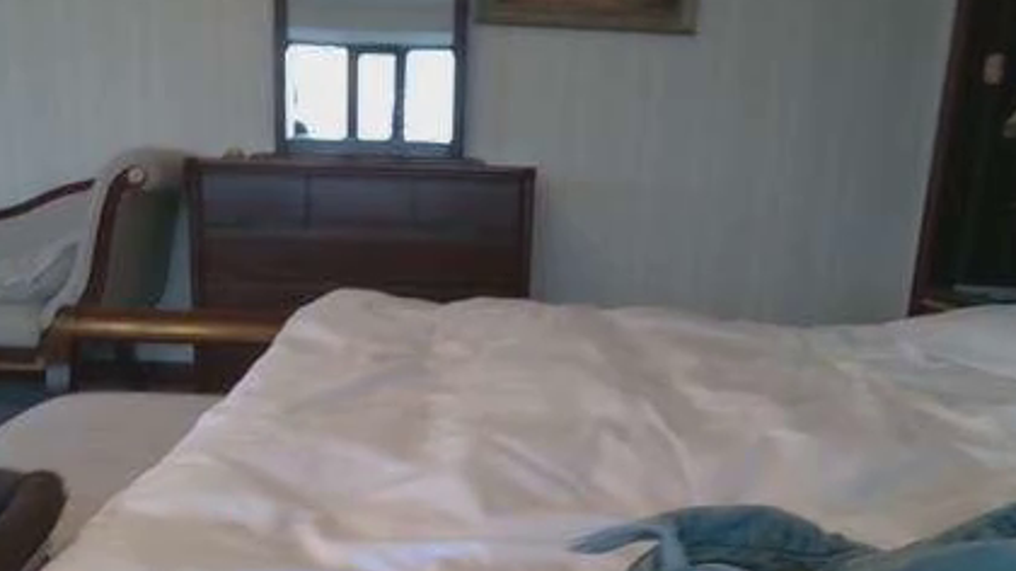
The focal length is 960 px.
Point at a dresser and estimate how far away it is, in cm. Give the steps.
Position in the image: (281, 228)
Edge pixels: (192, 234), (530, 234)
Apparent size = 530 - 192 = 338 px
True size ≈ 113.6 cm
Distance from the camera = focal length × true size / apparent size = 960 × 113.6 / 338 = 322.7 cm
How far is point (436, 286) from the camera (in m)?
3.26
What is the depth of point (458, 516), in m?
0.68
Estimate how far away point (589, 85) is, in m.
3.56
